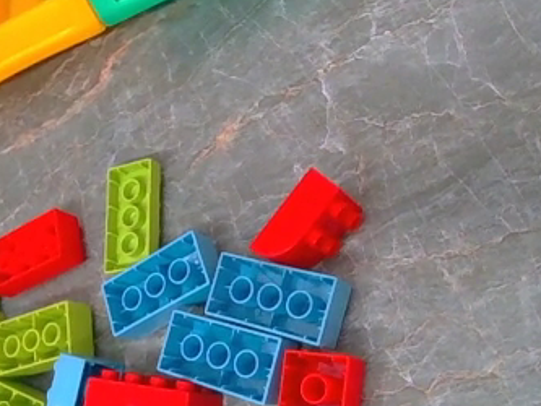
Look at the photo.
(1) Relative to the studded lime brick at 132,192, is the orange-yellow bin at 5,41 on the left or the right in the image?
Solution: left
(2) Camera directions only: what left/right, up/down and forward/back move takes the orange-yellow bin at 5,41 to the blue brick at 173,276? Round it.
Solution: 12 centimetres right, 15 centimetres down, 7 centimetres back
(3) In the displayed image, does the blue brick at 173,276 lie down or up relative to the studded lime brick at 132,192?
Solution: down
